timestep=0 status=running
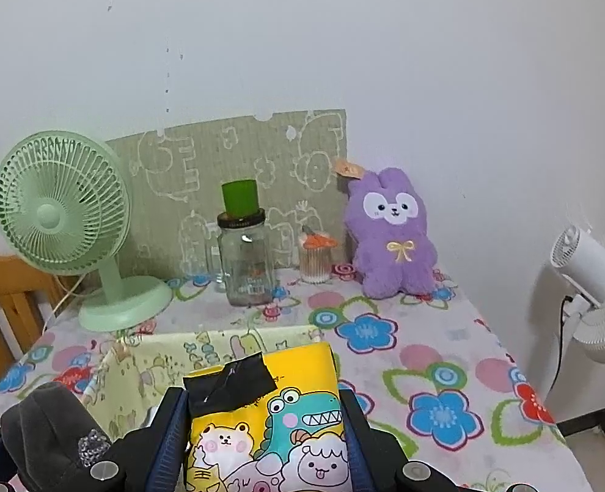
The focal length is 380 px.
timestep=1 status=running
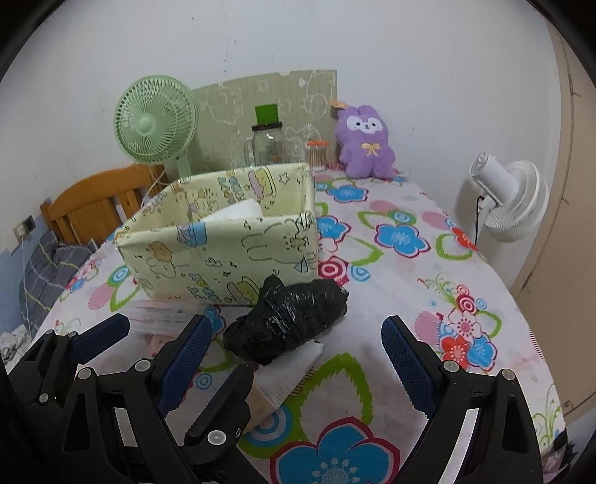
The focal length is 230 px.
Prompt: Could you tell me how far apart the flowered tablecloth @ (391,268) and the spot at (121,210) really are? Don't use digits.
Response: Thirty-seven inches.

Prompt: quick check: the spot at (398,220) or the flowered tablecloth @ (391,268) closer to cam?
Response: The flowered tablecloth @ (391,268).

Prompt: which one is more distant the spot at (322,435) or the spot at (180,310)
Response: The spot at (180,310).

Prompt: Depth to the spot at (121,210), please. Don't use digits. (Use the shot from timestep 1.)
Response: Twenty-eight inches.

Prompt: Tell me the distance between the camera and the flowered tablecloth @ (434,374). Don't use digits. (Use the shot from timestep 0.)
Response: Fifteen inches.

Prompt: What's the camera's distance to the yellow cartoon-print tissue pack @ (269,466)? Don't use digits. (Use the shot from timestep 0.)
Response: Three inches.

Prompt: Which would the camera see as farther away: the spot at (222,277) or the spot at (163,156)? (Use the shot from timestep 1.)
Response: The spot at (163,156).

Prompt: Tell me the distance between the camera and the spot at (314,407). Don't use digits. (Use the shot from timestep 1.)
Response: Six inches.

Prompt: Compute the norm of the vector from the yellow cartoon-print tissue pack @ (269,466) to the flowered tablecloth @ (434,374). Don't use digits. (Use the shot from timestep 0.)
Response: Fourteen inches.

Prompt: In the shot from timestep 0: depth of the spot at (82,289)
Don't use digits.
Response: Twenty-seven inches.

